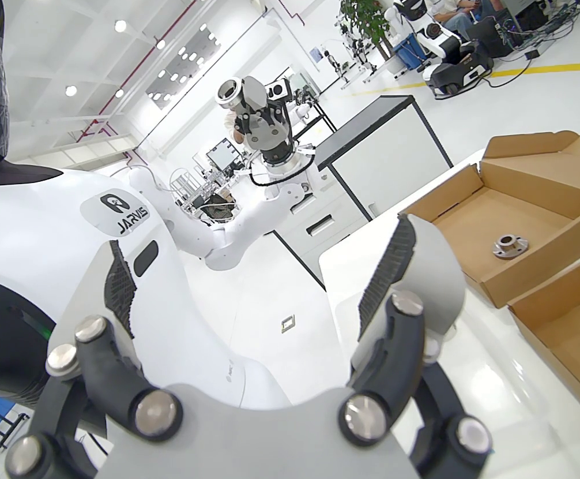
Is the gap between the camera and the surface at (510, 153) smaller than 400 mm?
no

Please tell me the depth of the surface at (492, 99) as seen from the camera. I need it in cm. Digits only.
264.4

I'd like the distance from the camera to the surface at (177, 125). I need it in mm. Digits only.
5511

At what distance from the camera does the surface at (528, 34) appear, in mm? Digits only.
3037

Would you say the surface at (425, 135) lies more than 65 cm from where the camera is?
yes

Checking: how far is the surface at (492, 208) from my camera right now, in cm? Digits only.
63.1

